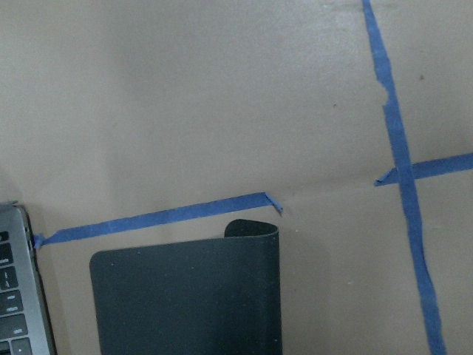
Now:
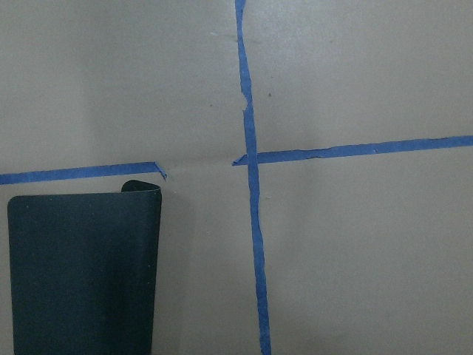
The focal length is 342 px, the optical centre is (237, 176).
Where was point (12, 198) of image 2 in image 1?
[93, 255]
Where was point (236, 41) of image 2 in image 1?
[361, 10]
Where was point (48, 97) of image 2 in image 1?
[123, 125]
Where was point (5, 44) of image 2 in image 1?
[68, 68]
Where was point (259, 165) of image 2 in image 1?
[416, 181]
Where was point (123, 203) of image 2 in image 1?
[232, 253]
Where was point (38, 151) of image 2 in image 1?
[117, 193]
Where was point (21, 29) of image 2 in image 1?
[84, 47]
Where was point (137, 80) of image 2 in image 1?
[230, 86]
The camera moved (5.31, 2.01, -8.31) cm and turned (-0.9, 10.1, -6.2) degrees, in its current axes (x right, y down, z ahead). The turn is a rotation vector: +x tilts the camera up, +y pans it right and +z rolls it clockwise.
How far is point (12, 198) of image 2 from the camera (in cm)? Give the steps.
Match in image 1: (93, 255)
Lens distortion: small
Corrected for the turn = (93, 255) rotated by (0.9, -10.1, 6.2) degrees = (8, 236)
Disparity in y = 236 - 198 = 38 px
Pixels from centre = 236 - 176 = 60 px
Depth = (focal length * move down - pixels from centre * move ahead) / disparity = (342 * 2.01 - 60 * (-8.31)) / 38 = (687.42 - (-498.6)) / 38 = 1186.02 / 38 = 31.2 cm
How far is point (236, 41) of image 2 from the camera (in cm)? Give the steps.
Match in image 1: (361, 10)
Lens distortion: small
Corrected for the turn = (361, 10) rotated by (0.9, -10.1, 6.2) degrees = (313, 22)
Disparity in x = 313 - 236 = 77 px
Pixels from centre = 313 - 237 = 76 px
Depth = (focal length * move right - pixels from centre * move ahead) / disparity = (342 * 5.31 - 76 * (-8.31)) / 77 = (1816.02 - (-631.56)) / 77 = 2447.58 / 77 = 31.8 cm
